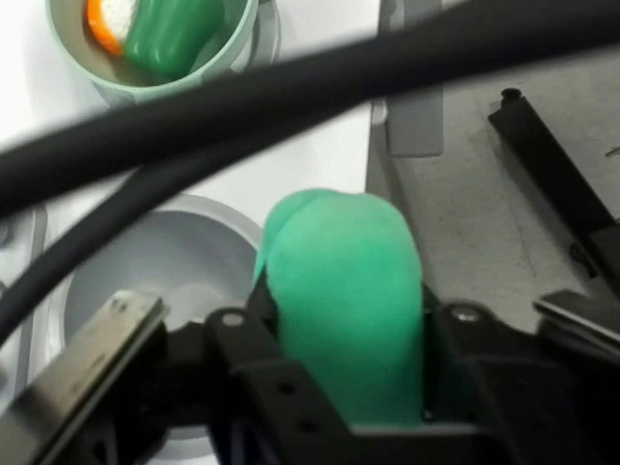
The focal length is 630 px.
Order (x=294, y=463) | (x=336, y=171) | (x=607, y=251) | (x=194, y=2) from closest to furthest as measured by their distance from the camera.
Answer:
(x=294, y=463) < (x=194, y=2) < (x=336, y=171) < (x=607, y=251)

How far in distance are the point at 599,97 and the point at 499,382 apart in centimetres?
131.2

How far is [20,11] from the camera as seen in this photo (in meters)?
0.414

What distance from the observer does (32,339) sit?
0.383 m

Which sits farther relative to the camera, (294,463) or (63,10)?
(63,10)

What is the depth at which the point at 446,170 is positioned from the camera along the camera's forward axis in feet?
4.285

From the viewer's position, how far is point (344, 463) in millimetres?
82

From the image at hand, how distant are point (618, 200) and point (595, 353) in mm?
1243

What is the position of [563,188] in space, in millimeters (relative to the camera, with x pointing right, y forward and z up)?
(449, 1200, 79)

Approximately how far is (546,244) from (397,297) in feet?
3.960

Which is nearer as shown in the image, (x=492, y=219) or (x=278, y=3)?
(x=278, y=3)

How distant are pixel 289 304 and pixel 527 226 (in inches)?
47.62

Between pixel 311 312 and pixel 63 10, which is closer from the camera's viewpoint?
pixel 311 312

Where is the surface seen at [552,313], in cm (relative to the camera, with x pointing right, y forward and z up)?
(4.7, 13.3, -1.6)

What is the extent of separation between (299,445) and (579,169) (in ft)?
4.217

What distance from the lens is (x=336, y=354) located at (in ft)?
0.441

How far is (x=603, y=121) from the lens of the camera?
1271 millimetres

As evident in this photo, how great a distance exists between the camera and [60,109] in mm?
404

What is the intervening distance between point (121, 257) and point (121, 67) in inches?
4.83

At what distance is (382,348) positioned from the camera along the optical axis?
13.5 centimetres

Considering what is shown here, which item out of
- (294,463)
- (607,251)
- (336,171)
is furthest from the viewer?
(607,251)

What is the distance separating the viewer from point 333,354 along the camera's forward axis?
5.29 inches

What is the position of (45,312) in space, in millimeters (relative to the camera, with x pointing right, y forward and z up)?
(-169, 385, -52)
